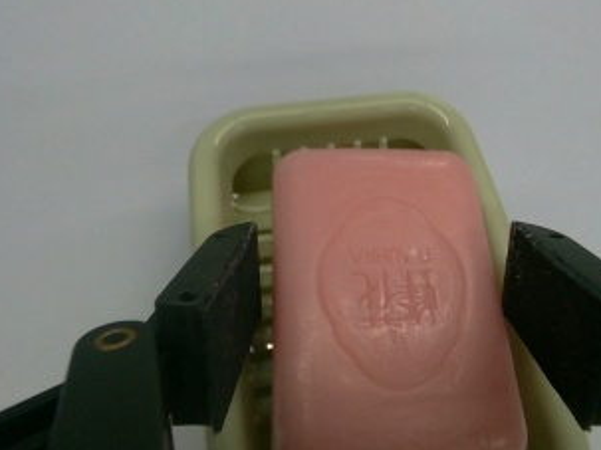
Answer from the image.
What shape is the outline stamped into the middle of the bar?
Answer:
It is roughly oval.
Depth of pixel (369, 423) from the viewer?
Answer:
roughly 68 mm
Pixel (306, 209) vs pixel (30, 209), which is nearer the lens?
Answer:
pixel (306, 209)
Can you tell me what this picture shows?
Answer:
A pink bar of soap sits in a pale yellow-green dish on a plain light surface, with dark gripper fingers on either side.
Please tell me the depth of the pale yellow-green plastic soap dish at (334, 115) as seen from the camera.
Answer:
roughly 130 mm
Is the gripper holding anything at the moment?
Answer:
It doesn't appear to be gripping anything yet, though its open fingers are on either side of the soap.
the depth at pixel (425, 217)?
Answer:
roughly 81 mm
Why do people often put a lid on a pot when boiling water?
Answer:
The lid traps heat, so the water boils faster.
